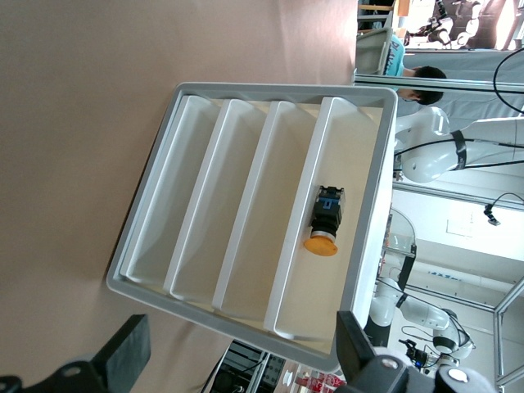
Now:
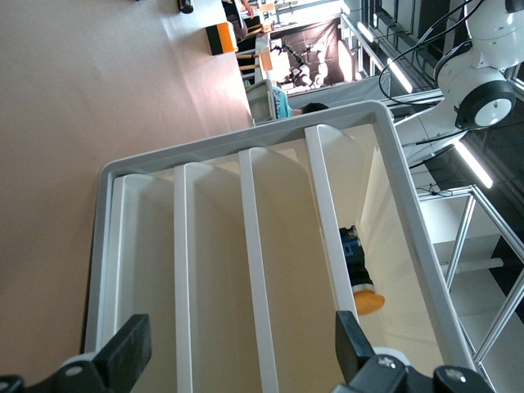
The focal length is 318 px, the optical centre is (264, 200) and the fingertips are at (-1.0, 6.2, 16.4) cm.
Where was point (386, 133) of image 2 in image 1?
[385, 120]
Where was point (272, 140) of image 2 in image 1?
[300, 99]
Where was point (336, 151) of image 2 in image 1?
[346, 123]
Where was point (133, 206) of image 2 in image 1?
[192, 119]
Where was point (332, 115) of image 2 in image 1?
[352, 92]
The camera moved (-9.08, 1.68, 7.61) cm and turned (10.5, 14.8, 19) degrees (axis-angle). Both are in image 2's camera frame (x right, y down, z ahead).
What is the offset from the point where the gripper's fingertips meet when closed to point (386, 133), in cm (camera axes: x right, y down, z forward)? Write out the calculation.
In image 1: (385, 120)
Lens distortion: small
With the camera's turn undone = (385, 120) rotated by (-10.5, -14.8, -19) degrees = (276, 163)
Parallax in x = 276 - 386 = -110 px
Pixels from centre = 276 - 264 = 12 px
Depth = (focal length * move right - pixels from centre * move ahead) / parallax = (318 * (-9.08) - 12 * 7.61) / (-110) = (-2887.44 - 91.32) / (-110) = -2978.76 / (-110) = 27.1 cm
Right of the camera = (x - centre x) * depth / focal length = (386 - 264) * 27.1 / 318 = 10.4 cm
Down from the camera = (y - centre y) * depth / focal length = (133 - 200) * 27.1 / 318 = -5.7 cm
From the fingertips = (right, down, depth) - fingertips = (10.4, -5.7, 27.1) - (-1.0, 6.2, 16.4) = (11.4, -11.9, 10.7) cm
If I closed now, would that point be between the fingertips? no
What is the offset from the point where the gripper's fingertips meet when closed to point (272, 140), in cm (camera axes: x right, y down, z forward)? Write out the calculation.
In image 1: (300, 99)
Lens distortion: small
With the camera's turn undone = (300, 99) rotated by (-10.5, -14.8, -19) degrees = (194, 166)
Parallax in x = 194 - 272 = -78 px
Pixels from centre = 194 - 264 = -70 px
Depth = (focal length * move right - pixels from centre * move ahead) / parallax = (318 * (-9.08) - (-70) * 7.61) / (-78) = (-2887.44 - (-532.7)) / (-78) = -2354.74 / (-78) = 30.2 cm
Right of the camera = (x - centre x) * depth / focal length = (272 - 264) * 30.2 / 318 = 0.8 cm
Down from the camera = (y - centre y) * depth / focal length = (140 - 200) * 30.2 / 318 = -5.7 cm
From the fingertips = (right, down, depth) - fingertips = (0.8, -5.7, 30.2) - (-1.0, 6.2, 16.4) = (1.8, -11.9, 13.8) cm
If I closed now, would that point be between the fingertips? no
